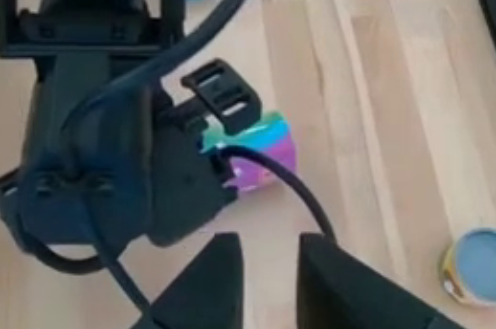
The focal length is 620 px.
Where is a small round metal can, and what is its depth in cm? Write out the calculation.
Position in the image: (487, 268)
Endpoints: (485, 228), (485, 305)
Apparent span = 305 - 228 = 77 px
True span ~ 6.6 cm
Distance from the camera = focal length * true span / apparent span = 620 * 6.6 / 77 = 53.1 cm
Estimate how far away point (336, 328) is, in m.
0.079
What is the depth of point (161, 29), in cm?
27.4
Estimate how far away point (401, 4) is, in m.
0.669
